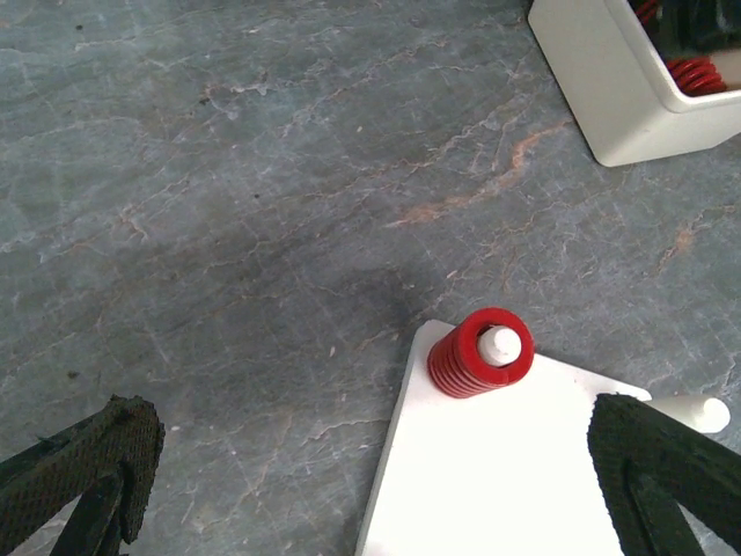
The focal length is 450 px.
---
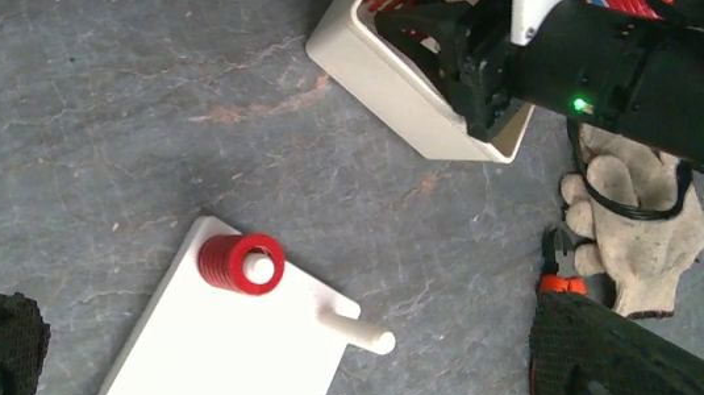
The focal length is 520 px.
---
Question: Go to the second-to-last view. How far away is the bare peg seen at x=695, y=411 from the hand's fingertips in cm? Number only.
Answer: 13.7

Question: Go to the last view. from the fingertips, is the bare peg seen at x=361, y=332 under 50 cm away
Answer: Yes

